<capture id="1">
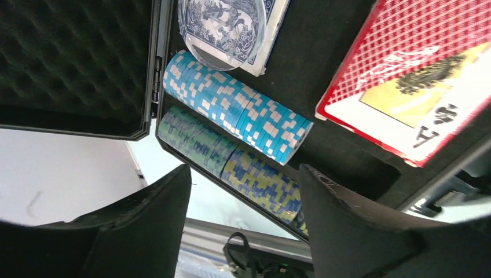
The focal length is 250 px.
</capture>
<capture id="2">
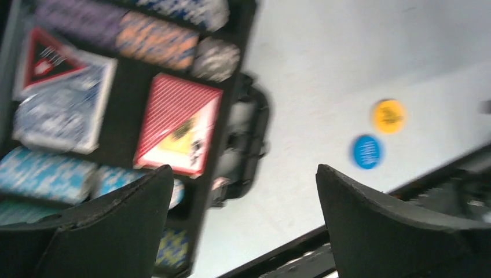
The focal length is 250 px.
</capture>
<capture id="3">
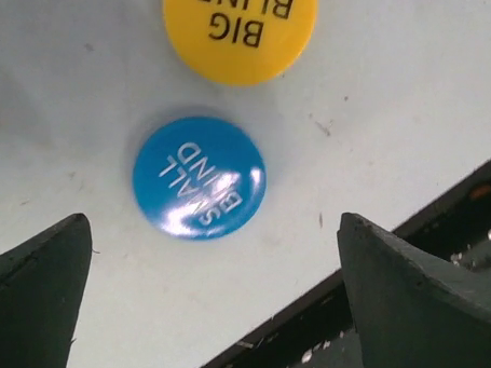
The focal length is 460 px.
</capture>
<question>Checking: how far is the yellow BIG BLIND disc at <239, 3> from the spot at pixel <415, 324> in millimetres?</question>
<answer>Around 106 millimeters.</answer>
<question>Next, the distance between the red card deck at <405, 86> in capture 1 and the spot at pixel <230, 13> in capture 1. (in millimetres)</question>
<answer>Around 103 millimeters.</answer>
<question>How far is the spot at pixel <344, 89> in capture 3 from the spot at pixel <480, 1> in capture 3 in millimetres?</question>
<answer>Around 54 millimeters.</answer>
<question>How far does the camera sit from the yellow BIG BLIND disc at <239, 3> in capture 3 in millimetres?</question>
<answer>Around 147 millimeters.</answer>
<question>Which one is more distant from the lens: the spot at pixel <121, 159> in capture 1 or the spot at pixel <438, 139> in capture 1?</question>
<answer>The spot at pixel <121, 159> in capture 1.</answer>
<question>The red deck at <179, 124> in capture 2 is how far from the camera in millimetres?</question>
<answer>Around 254 millimeters.</answer>
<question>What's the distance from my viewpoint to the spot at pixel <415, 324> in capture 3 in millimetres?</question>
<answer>Around 96 millimeters.</answer>
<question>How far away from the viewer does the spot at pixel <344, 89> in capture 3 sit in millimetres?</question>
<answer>Around 170 millimeters.</answer>
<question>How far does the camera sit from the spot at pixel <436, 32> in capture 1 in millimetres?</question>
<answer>Around 108 millimeters.</answer>
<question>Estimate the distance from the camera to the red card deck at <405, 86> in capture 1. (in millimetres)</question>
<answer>Around 123 millimeters.</answer>
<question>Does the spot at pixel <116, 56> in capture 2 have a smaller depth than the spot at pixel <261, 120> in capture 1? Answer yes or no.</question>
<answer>No.</answer>
